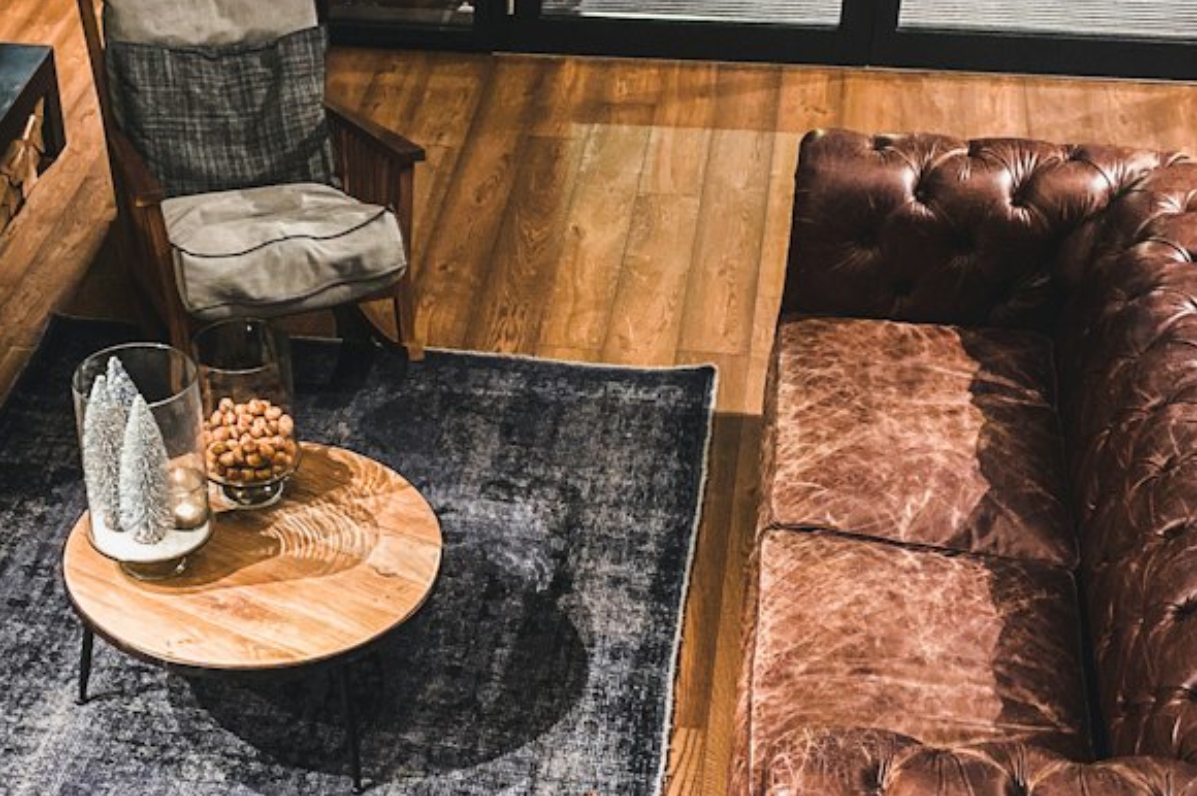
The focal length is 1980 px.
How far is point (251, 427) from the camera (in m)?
3.586
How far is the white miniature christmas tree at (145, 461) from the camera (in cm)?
342.4
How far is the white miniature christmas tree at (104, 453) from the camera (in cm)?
339.6
